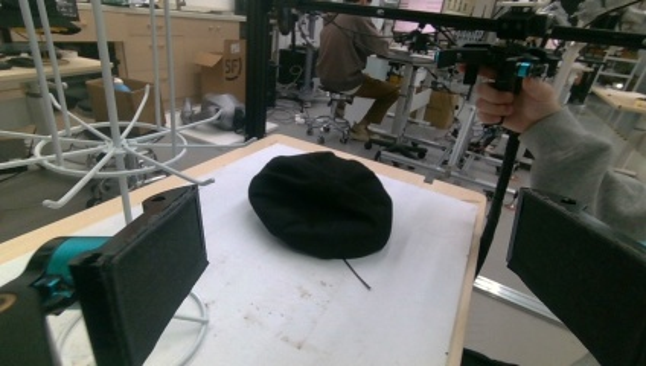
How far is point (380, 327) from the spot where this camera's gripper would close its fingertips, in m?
0.316

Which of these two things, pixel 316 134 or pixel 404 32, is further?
pixel 316 134

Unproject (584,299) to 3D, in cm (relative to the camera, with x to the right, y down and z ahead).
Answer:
(5.5, 2.5, 7.0)

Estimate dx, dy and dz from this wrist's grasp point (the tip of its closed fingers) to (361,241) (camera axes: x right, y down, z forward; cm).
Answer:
(4.6, 7.7, 36.5)

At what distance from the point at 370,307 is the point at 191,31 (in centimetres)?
303.7

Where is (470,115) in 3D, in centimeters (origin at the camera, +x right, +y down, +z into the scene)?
(112.8, -52.3, 253.6)

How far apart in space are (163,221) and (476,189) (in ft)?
8.698

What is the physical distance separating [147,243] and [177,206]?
1.4 centimetres

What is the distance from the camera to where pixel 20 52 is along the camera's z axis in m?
1.389

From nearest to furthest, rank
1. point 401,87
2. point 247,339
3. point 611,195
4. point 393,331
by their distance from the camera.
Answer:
1. point 247,339
2. point 393,331
3. point 611,195
4. point 401,87

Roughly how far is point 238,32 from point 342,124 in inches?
53.87

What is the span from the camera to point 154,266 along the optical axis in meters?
0.072

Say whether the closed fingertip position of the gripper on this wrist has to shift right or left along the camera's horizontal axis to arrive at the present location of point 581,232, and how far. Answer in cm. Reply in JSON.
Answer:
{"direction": "right", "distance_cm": 4.6}

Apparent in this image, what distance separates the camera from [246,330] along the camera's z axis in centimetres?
35.6

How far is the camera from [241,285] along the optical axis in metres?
0.413

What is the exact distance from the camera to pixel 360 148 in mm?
2843

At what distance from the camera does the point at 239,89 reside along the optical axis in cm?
306.0

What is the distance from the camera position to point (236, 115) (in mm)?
2709

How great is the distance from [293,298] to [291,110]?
10.546ft

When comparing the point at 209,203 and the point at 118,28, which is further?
the point at 118,28

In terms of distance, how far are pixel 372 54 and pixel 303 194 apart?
213.4 cm

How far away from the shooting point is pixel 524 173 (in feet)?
9.292

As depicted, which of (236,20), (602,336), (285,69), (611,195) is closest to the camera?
(602,336)

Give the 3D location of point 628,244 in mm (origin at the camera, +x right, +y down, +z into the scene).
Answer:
(58, 12, 62)

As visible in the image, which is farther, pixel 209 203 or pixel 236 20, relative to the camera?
pixel 236 20

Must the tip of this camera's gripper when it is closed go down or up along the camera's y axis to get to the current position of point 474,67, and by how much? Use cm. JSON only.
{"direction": "up", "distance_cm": 16.6}

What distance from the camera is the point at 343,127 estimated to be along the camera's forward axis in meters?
2.899
